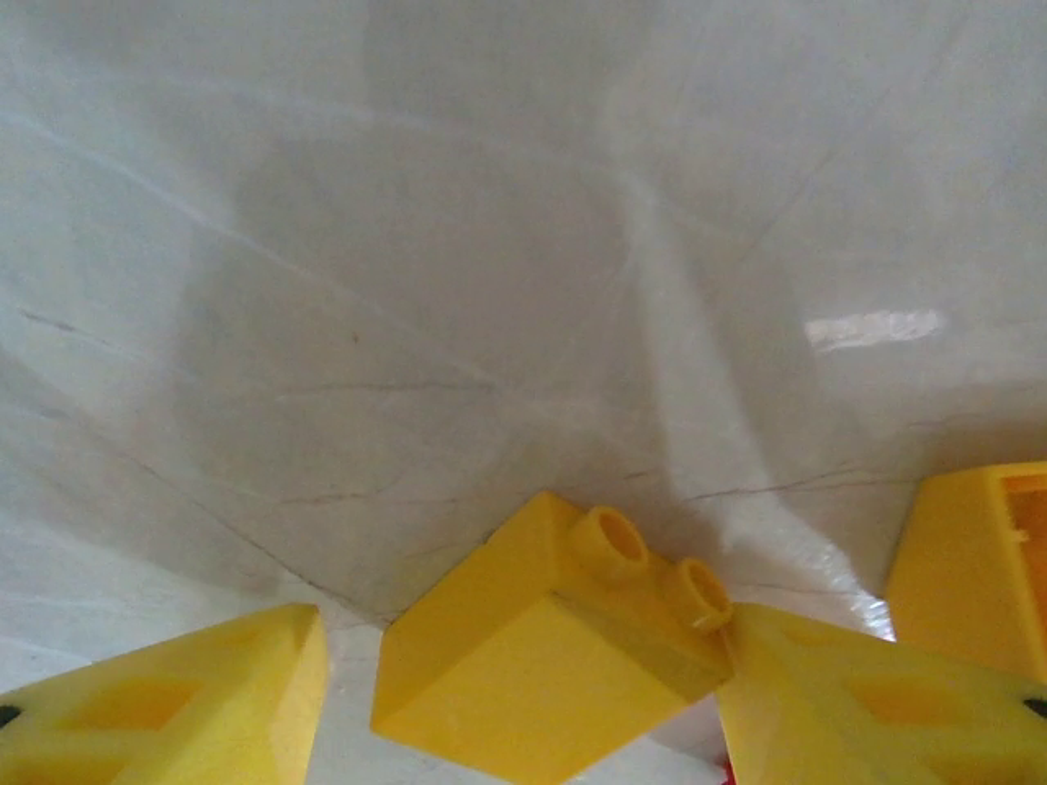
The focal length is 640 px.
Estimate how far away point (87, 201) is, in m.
0.060
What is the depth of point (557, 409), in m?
0.076
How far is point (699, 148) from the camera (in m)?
0.060
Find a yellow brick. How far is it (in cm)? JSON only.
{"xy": [548, 654], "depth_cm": 7.8}
